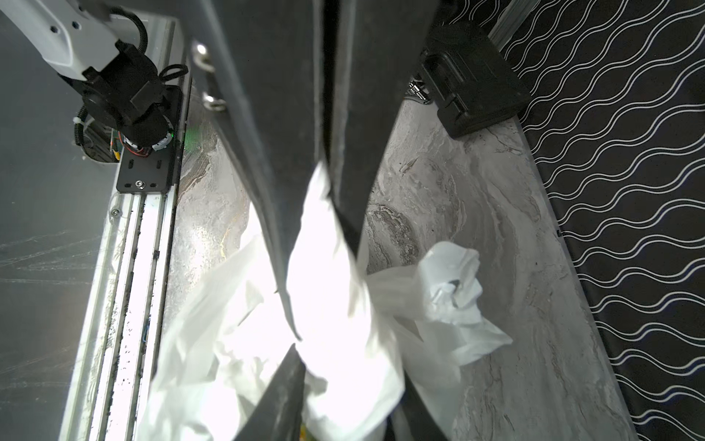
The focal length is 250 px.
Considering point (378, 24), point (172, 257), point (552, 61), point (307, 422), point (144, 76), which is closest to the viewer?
point (378, 24)

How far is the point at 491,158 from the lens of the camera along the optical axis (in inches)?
20.98

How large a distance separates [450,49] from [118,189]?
0.663 meters

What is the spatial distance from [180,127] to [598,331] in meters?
0.836

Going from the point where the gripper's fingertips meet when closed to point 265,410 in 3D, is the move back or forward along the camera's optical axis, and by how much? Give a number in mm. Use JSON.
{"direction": "back", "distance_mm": 37}

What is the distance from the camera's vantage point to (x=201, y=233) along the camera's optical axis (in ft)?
1.246

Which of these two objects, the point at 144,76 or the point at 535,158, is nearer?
the point at 144,76

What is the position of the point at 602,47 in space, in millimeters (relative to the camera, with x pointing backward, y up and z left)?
(-452, 287, -478)

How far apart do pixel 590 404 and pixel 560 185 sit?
1.229 ft

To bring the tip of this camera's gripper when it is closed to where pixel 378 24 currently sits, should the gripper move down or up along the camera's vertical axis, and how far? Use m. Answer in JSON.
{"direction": "up", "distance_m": 0.084}

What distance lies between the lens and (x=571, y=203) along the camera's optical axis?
1.652 feet

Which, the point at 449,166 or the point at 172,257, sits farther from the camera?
the point at 449,166

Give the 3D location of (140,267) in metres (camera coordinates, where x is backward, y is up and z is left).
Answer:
(-0.349, -0.068, 0.286)

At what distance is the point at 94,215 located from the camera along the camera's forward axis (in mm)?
360

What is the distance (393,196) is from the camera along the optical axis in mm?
460

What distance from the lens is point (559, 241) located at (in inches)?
19.99

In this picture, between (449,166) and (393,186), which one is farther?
(449,166)

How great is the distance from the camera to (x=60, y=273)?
0.330 metres

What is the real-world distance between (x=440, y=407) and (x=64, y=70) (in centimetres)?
43.5

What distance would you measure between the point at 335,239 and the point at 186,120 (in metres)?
0.490

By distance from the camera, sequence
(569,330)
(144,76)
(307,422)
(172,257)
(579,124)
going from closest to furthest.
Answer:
1. (307,422)
2. (144,76)
3. (172,257)
4. (569,330)
5. (579,124)

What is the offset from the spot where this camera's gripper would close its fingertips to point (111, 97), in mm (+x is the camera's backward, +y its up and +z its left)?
(-189, 179, 267)

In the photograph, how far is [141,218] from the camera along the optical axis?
1.220 feet

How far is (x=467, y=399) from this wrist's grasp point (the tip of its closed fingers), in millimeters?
397

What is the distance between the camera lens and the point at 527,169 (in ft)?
1.776

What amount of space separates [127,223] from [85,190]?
8.2 cm

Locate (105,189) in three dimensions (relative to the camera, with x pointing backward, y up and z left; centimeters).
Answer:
(-37.4, 3.7, 36.0)
